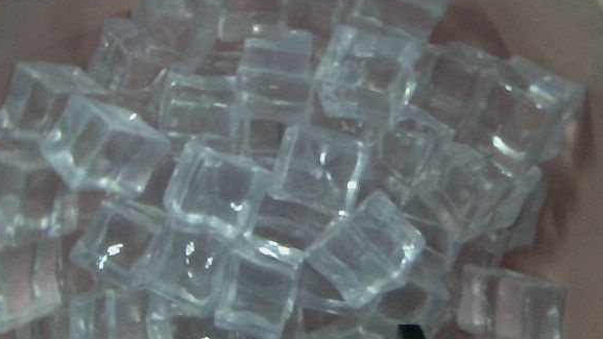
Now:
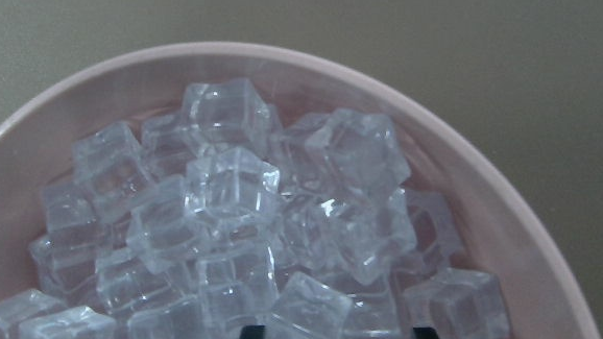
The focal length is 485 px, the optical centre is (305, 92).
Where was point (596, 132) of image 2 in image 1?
out of view
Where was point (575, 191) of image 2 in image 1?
out of view
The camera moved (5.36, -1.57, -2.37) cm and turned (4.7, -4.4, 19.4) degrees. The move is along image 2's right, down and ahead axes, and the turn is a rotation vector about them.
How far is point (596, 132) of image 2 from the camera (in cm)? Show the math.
Same point in image 1: out of view, so can't triangulate
Estimated depth ≈ 20.2 cm
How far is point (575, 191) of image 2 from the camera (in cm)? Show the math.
Same point in image 1: out of view, so can't triangulate
Estimated depth ≈ 20.2 cm
